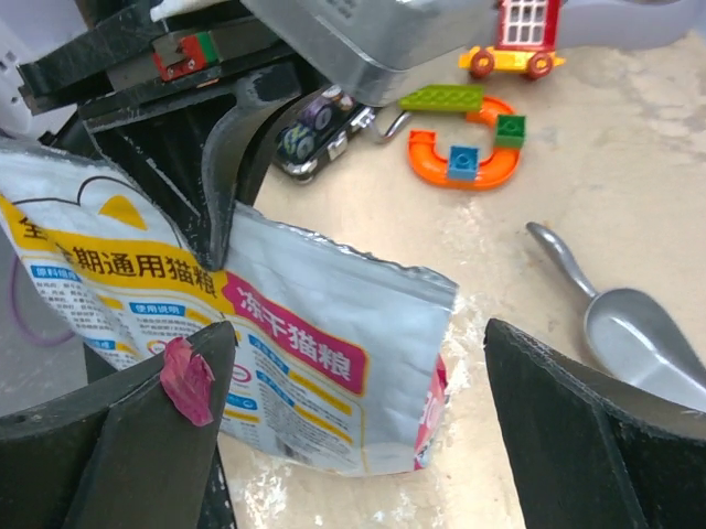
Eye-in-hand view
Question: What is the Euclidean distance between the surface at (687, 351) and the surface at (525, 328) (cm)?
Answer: Roughly 13.9 centimetres.

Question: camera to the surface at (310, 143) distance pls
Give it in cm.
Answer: Roughly 54.2 centimetres.

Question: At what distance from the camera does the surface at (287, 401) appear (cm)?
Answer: Roughly 26.9 centimetres.

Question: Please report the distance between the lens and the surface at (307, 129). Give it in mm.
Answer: Roughly 545 millimetres.

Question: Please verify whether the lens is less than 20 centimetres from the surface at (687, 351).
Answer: No.

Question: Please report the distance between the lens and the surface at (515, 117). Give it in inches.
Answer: Roughly 20.6 inches.

